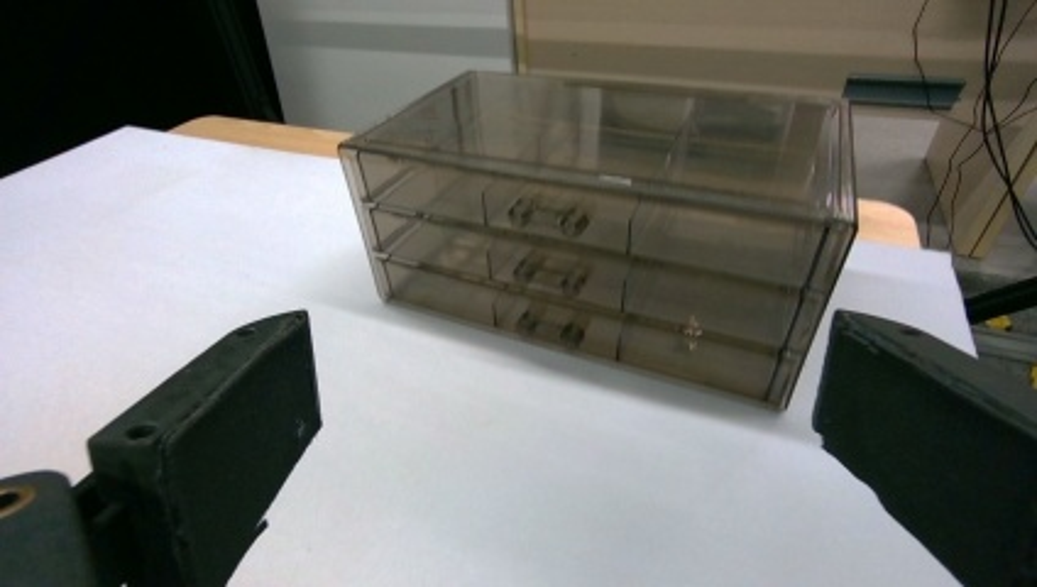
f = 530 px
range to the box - 22.6 centimetres.
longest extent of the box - 23.0 centimetres.
